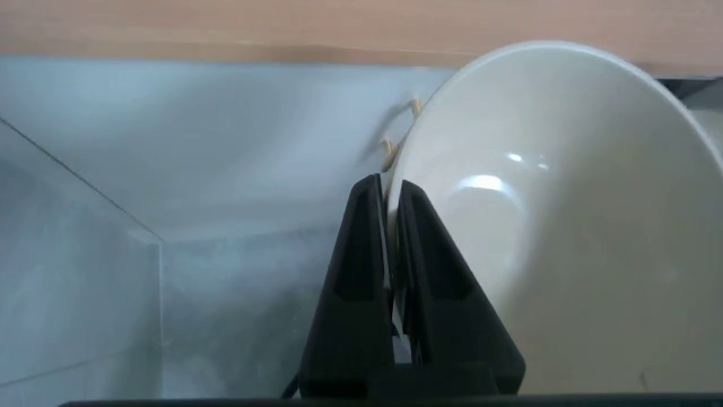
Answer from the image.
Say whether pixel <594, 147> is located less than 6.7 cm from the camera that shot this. No
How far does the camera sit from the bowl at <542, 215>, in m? 0.163 m
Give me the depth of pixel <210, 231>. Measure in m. 0.755 m
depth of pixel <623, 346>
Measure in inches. 5.5 in
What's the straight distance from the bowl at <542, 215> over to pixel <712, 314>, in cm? 6.4 cm
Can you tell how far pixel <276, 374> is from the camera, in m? 0.873 m
